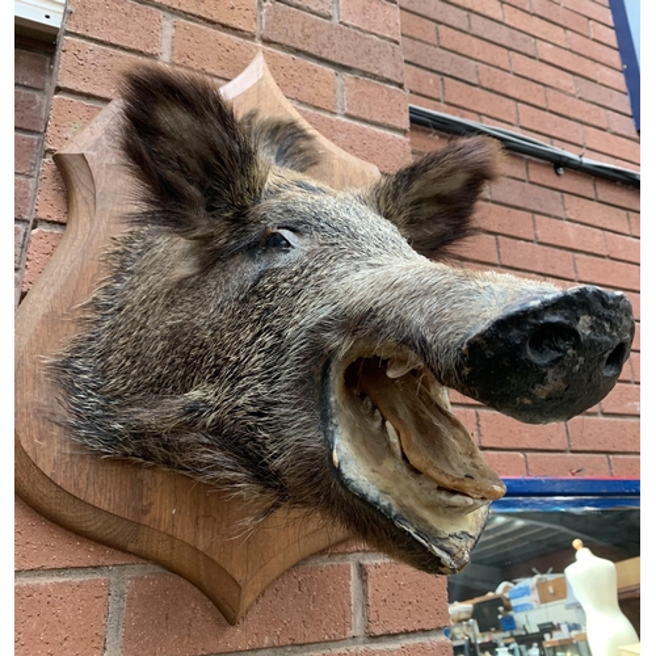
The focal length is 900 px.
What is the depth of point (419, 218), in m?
0.963
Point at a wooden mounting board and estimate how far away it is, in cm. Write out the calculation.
Pixel: (121, 484)
Endpoints: (117, 102), (231, 622)
Size in pixels = √((231 - 117)² + (622 - 102)²) = 532 px
Real size ≈ 48.9 cm
Depth = focal length × real size / size in pixels = 900 × 48.9 / 532 = 82.7 cm
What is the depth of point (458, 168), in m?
0.922
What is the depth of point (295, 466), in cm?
73.2
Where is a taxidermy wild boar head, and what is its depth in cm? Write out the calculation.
Pixel: (318, 328)
Endpoints: (113, 246), (566, 419)
Size in pixels = √((566 - 113)² + (419 - 246)²) = 485 px
Real size ≈ 41.2 cm
Depth = focal length × real size / size in pixels = 900 × 41.2 / 485 = 76.5 cm
